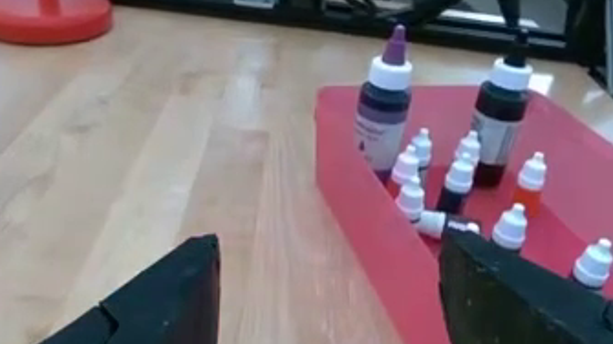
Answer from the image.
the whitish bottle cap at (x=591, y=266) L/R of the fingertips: Right.
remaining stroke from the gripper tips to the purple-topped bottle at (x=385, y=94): 28.9 cm.
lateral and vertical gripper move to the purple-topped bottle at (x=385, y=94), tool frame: 6.6 cm to the right, 5.0 cm down.
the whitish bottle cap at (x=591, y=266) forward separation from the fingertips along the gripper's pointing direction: 16.0 cm.
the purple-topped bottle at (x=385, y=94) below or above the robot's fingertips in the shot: Above.
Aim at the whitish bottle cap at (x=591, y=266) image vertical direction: Down.
